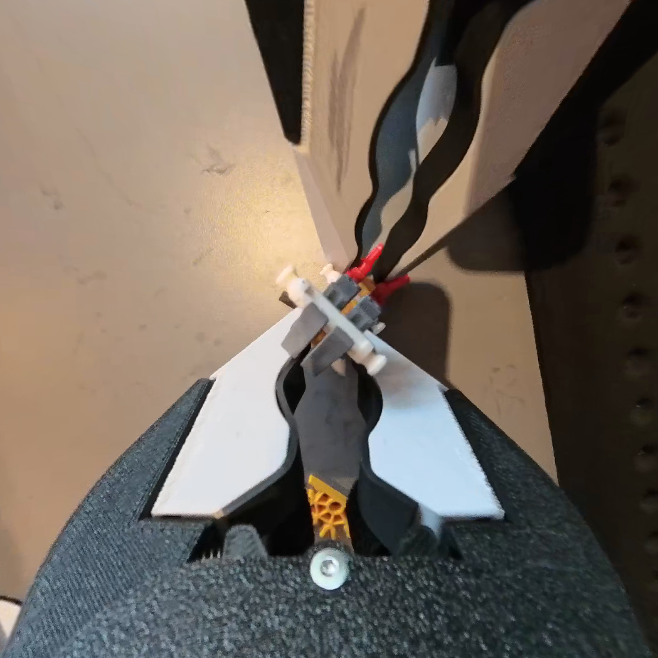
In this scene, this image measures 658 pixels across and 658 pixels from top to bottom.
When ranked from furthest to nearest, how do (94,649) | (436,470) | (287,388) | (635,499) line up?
1. (635,499)
2. (287,388)
3. (436,470)
4. (94,649)

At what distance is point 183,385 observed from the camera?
6.44 inches

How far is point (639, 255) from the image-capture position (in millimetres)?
129

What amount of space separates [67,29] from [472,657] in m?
0.227

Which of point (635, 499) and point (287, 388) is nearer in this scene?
point (287, 388)

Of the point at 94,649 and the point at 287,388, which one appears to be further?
the point at 287,388

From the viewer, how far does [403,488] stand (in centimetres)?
6.4

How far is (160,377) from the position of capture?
0.163 meters

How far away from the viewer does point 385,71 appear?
80mm

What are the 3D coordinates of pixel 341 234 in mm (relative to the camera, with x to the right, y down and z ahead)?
(4, -31, 115)

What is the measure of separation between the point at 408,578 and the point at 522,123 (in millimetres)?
105

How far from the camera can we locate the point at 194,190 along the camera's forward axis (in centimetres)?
15.2

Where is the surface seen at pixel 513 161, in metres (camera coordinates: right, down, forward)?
(0.051, -0.046, 0.097)

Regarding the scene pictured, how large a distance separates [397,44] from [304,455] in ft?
0.514

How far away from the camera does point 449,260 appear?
15.1 centimetres

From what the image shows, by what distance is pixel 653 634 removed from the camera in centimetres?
14.7

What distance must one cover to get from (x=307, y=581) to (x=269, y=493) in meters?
0.020

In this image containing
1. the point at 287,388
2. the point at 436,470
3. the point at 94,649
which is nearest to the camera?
the point at 94,649

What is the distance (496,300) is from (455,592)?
133 mm

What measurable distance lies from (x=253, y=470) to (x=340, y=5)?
9.4 centimetres

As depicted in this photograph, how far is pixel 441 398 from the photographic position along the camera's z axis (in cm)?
8.7

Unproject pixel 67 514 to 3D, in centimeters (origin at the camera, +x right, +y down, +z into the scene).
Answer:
(-14.0, 10.1, 17.5)

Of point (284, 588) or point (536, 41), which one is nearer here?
point (284, 588)
